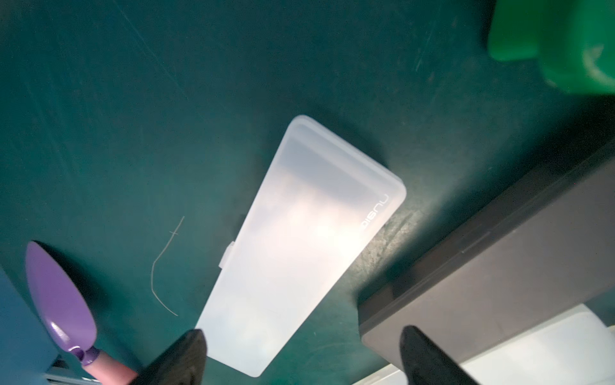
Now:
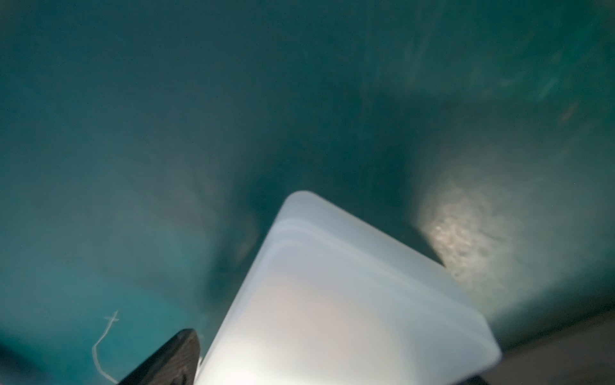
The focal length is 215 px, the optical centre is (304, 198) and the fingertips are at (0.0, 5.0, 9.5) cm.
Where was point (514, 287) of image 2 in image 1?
[433, 187]
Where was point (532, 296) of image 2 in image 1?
[445, 193]
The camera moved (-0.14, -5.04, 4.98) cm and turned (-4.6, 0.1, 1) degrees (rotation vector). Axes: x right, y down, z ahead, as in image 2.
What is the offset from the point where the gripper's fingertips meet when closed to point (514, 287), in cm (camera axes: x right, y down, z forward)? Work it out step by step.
In image 1: (433, 187)
Lens distortion: small
Without the rotation = (433, 187) rotated by (4.6, -0.1, -1) degrees = (433, 167)
Shift in y = 167 - 287 = -120 px
Pixels from centre = 167 - 198 = -31 px
Depth = (focal length * move down - pixels from centre * move ahead) / shift = (215 * (-5.04) - (-31) * 4.98) / (-120) = (-1083.6 - (-154.38)) / (-120) = -929.22 / (-120) = 7.7 cm
Right of the camera ≈ 7.6 cm
Down from the camera ≈ 3.0 cm
From the fingertips = (right, down, depth) - fingertips = (7.6, 3.0, 7.7) - (0.0, 5.0, 9.5) = (7.6, -2.0, -1.8) cm
If I closed now, would that point be between the fingertips? no
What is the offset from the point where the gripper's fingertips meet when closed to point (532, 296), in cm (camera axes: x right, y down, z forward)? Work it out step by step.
In image 1: (445, 193)
Lens distortion: small
Without the rotation = (445, 193) rotated by (4.6, -0.1, -1) degrees = (445, 173)
Shift in y = 173 - 296 = -123 px
Pixels from centre = 173 - 198 = -25 px
Depth = (focal length * move down - pixels from centre * move ahead) / shift = (215 * (-5.04) - (-25) * 4.98) / (-123) = (-1083.6 - (-124.5)) / (-123) = -959.1 / (-123) = 7.8 cm
Right of the camera ≈ 8.3 cm
Down from the camera ≈ 3.3 cm
From the fingertips = (right, down, depth) - fingertips = (8.3, 3.3, 7.8) - (0.0, 5.0, 9.5) = (8.3, -1.7, -1.7) cm
If I closed now, would that point be between the fingertips? no
